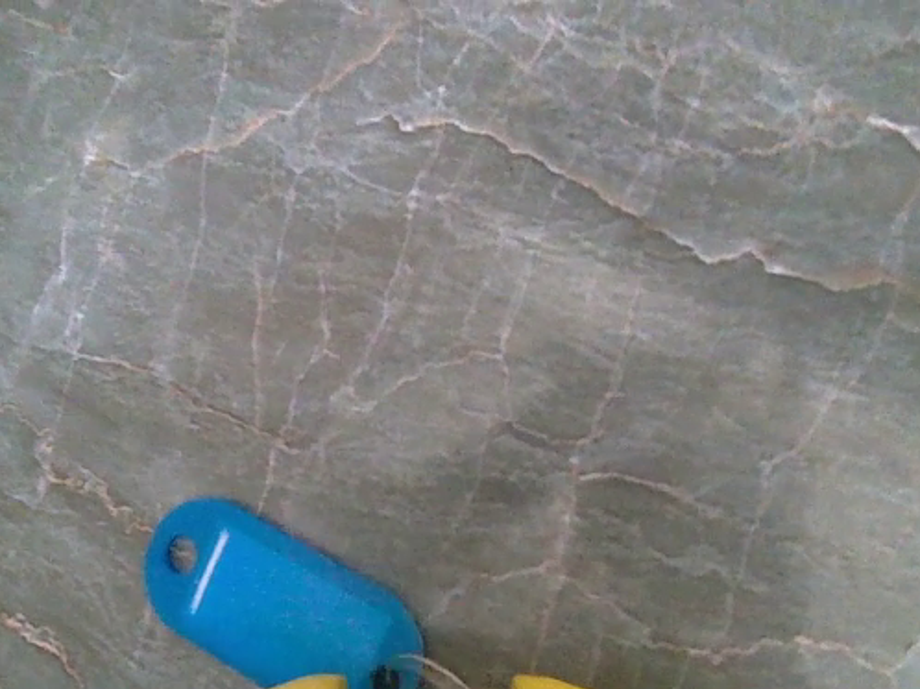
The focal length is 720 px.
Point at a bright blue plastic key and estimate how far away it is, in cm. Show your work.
Location: (279, 610)
Edge pixels: (248, 676), (318, 553)
Size in pixels = sqrt((318 - 248)^2 + (676 - 553)^2) = 142 px
Actual size ≈ 2.1 cm
Depth = focal length * actual size / size in pixels = 720 * 2.1 / 142 = 10.6 cm
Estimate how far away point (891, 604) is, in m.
0.084
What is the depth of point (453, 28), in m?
0.109
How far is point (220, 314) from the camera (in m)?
0.117
